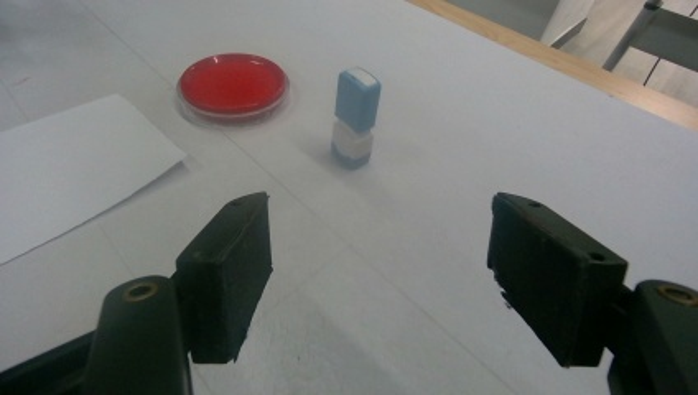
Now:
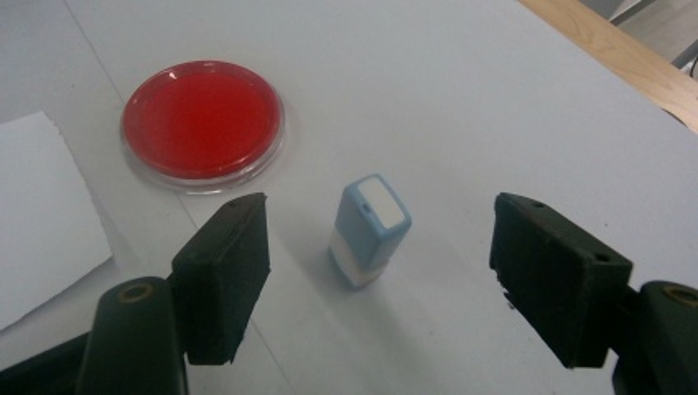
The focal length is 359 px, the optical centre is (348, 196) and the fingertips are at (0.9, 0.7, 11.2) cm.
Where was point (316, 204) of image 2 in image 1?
[319, 128]
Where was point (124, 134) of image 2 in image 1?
[180, 94]
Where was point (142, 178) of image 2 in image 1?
[195, 124]
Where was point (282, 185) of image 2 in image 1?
[293, 120]
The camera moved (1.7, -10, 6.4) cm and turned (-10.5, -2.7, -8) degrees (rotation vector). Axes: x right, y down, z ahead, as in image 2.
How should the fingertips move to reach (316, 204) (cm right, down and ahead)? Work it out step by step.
Match in image 1: (319, 128)
Lens distortion: small
Without the rotation = (319, 128) rotated by (10.5, 2.7, 8) degrees = (350, 55)
Disparity in y = 55 - 204 = -149 px
Pixels from centre = 55 - 196 = -141 px
Depth = (focal length * move down - pixels from centre * move ahead) / disparity = (359 * (-10) - (-141) * 6.4) / (-149) = (-3590 - (-902.4)) / (-149) = -2687.6 / (-149) = 18.0 cm
Right of the camera = (x - centre x) * depth / focal length = (316 - 348) * 18.0 / 359 = -1.6 cm
Down from the camera = (y - centre y) * depth / focal length = (204 - 196) * 18.0 / 359 = 0.4 cm
From the fingertips = (right, down, depth) - fingertips = (-1.6, 0.4, 18.0) - (0.9, 0.7, 11.2) = (-2.5, -0.3, 6.8) cm
Would closing now pinch that exact spot? no
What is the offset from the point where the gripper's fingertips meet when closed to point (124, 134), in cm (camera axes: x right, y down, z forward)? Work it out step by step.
Match in image 1: (180, 94)
Lens distortion: small
Without the rotation = (180, 94) rotated by (10.5, 2.7, 8) degrees = (209, -2)
Disparity in y = -2 - 134 = -136 px
Pixels from centre = -2 - 196 = -198 px
Depth = (focal length * move down - pixels from centre * move ahead) / disparity = (359 * (-10) - (-198) * 6.4) / (-136) = (-3590 - (-1267.2)) / (-136) = -2322.8 / (-136) = 17.1 cm
Right of the camera = (x - centre x) * depth / focal length = (124 - 348) * 17.1 / 359 = -10.7 cm
Down from the camera = (y - centre y) * depth / focal length = (134 - 196) * 17.1 / 359 = -3.0 cm
From the fingertips = (right, down, depth) - fingertips = (-10.7, -3.0, 17.1) - (0.9, 0.7, 11.2) = (-11.6, -3.7, 5.9) cm
Would closing now pinch that exact spot? no
